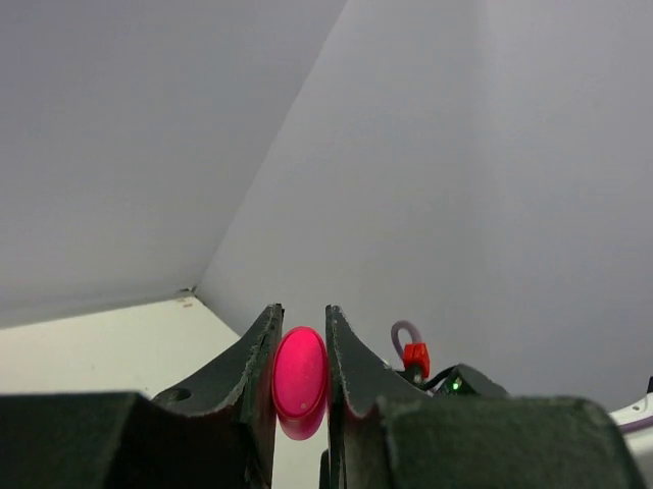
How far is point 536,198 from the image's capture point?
2.330 feet

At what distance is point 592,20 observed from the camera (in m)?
0.677

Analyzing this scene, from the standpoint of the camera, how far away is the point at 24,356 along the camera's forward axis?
1.793 ft

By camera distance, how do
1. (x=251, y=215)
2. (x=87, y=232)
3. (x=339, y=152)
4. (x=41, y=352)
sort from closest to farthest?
(x=41, y=352) < (x=87, y=232) < (x=339, y=152) < (x=251, y=215)

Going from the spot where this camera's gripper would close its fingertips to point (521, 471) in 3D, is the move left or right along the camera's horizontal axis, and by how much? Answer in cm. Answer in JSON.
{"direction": "right", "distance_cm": 2.3}

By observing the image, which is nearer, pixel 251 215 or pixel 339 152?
pixel 339 152

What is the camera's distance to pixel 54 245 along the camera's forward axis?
23.39 inches

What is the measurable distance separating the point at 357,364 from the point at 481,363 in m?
0.736

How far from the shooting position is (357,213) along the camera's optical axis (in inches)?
33.29

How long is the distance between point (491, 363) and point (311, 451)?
1.195 ft

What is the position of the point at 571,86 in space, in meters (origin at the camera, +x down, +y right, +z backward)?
(-0.283, 0.418, -0.688)

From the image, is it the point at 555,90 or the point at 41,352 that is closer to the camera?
the point at 41,352

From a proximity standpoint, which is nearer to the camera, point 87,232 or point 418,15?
point 87,232

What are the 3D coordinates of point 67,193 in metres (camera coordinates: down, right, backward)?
(-0.079, -0.382, -0.568)

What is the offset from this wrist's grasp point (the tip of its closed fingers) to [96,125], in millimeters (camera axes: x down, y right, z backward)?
(-194, -320, -398)

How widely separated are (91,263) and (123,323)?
124 mm

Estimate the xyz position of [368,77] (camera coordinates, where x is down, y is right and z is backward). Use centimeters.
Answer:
(-35.8, 7.6, -83.6)

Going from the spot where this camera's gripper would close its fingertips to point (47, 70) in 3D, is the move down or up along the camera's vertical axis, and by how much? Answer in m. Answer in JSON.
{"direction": "up", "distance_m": 0.232}

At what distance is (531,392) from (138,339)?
0.711m

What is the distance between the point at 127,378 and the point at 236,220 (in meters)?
0.454

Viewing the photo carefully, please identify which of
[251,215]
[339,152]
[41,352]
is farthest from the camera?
[251,215]

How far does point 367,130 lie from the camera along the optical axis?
0.837m

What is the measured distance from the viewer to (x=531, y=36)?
2.343 ft

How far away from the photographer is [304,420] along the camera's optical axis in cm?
10.2

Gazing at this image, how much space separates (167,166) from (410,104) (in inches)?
19.00

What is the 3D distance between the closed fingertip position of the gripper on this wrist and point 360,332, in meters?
0.712

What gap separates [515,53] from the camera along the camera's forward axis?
28.51 inches
